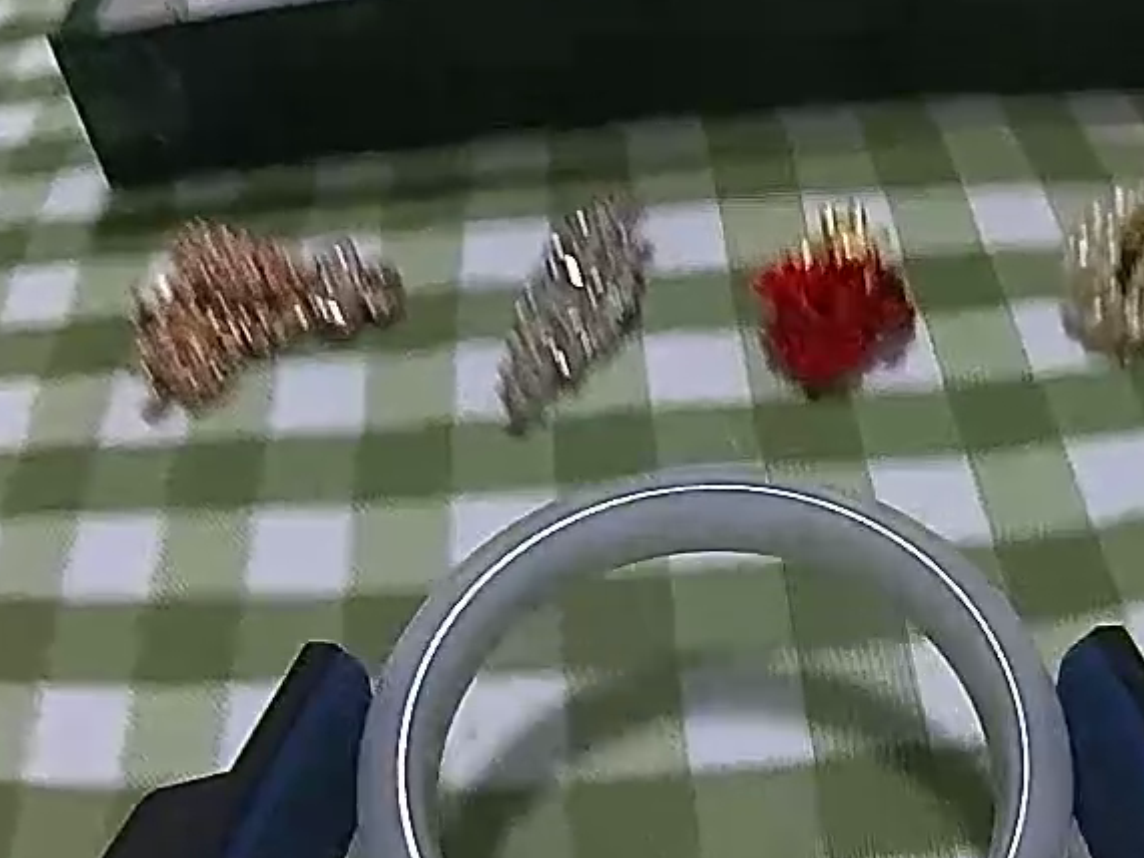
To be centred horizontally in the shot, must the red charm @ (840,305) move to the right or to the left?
left
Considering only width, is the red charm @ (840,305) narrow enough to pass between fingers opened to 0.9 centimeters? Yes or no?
no
